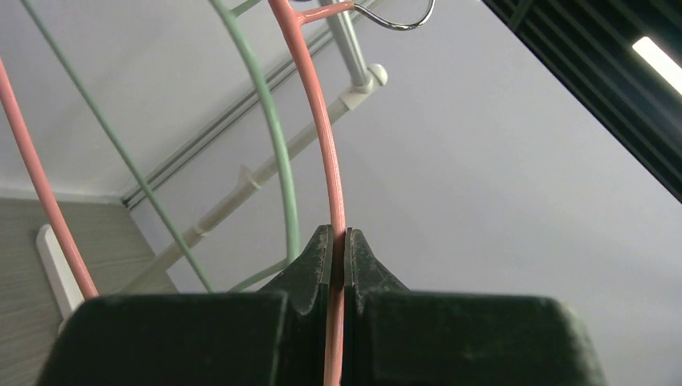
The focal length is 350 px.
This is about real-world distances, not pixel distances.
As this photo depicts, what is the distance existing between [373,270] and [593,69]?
2.759m

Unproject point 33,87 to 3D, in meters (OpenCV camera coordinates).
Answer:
(-0.421, -0.148, 0.471)

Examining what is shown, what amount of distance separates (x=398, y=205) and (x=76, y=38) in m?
0.603

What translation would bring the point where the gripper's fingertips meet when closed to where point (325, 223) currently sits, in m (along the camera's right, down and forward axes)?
(-0.031, 0.043, 0.619)

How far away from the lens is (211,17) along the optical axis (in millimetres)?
571

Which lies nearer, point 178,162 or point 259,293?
point 259,293

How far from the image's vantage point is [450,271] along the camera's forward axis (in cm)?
71.8

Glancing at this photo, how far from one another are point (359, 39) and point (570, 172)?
0.535 metres

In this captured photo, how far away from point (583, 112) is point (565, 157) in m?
0.099

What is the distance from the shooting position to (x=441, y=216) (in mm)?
732

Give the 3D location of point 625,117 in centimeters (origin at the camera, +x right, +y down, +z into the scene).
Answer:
(178.9, -48.8, 215.8)

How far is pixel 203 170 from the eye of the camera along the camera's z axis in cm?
82.3

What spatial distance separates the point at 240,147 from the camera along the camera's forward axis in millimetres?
814

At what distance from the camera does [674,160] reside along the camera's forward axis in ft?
6.733

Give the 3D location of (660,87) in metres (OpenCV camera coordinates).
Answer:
(1.829, -0.618, 1.966)

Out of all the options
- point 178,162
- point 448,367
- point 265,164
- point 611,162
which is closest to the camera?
point 448,367

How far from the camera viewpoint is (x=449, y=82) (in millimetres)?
758

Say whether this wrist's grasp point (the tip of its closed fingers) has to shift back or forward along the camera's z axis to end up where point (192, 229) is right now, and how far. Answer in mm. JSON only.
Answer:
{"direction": "forward", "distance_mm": 313}

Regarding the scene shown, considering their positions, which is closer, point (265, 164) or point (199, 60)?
point (265, 164)

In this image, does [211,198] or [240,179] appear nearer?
[240,179]

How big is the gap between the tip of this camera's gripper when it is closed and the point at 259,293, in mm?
116

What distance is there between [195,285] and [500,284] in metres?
0.660

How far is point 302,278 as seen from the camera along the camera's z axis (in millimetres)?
88

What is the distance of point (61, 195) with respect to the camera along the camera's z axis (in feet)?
2.160

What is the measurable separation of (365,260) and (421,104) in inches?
28.23

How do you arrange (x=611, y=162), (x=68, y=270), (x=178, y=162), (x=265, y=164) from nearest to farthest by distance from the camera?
1. (x=265, y=164)
2. (x=68, y=270)
3. (x=611, y=162)
4. (x=178, y=162)

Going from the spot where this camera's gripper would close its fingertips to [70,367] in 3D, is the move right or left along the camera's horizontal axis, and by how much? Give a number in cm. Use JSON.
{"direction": "left", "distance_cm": 2.1}
